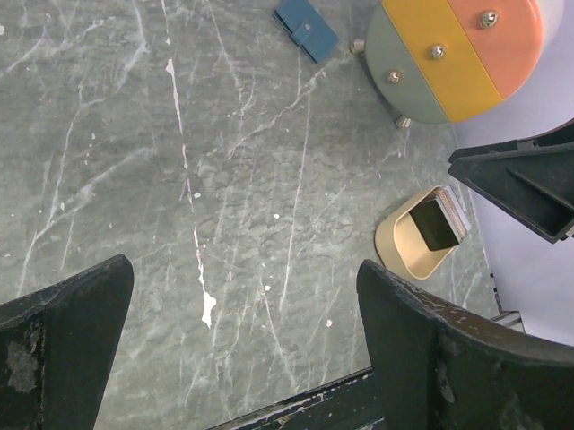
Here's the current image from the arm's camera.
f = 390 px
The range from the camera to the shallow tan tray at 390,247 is 58 cm.
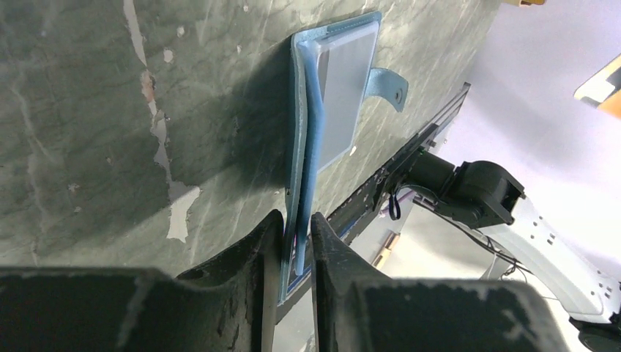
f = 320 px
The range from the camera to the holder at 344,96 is 20 cm.
